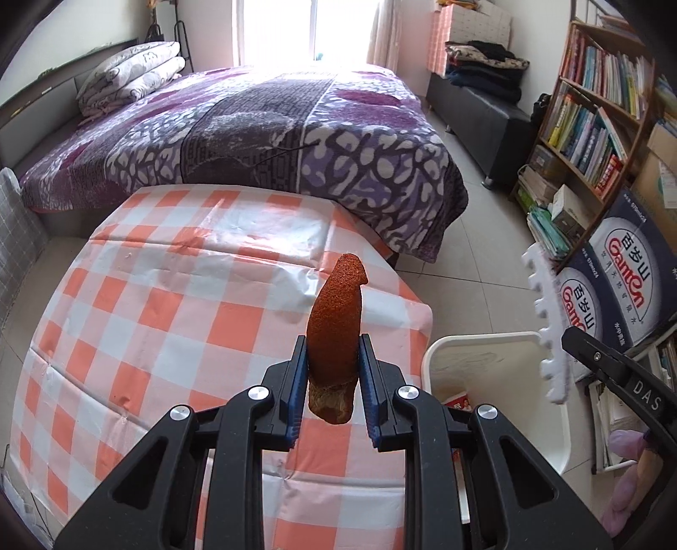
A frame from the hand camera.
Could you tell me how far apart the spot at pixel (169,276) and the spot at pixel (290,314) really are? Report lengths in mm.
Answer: Around 183 mm.
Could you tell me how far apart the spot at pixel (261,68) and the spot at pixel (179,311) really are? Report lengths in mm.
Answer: Around 1451 mm.
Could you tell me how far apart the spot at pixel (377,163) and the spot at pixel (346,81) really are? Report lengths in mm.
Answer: Around 580 mm.
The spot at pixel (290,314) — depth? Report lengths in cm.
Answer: Around 28.6 cm.
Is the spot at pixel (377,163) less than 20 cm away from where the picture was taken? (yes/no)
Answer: No.
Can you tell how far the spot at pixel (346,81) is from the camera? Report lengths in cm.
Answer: Around 72.4 cm.
